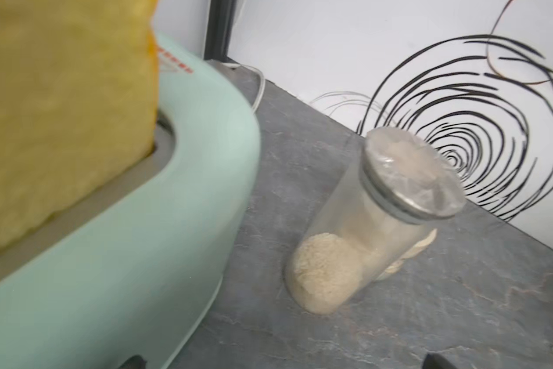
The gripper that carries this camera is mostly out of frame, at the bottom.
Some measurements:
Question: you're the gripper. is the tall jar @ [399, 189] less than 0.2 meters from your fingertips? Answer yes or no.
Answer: yes

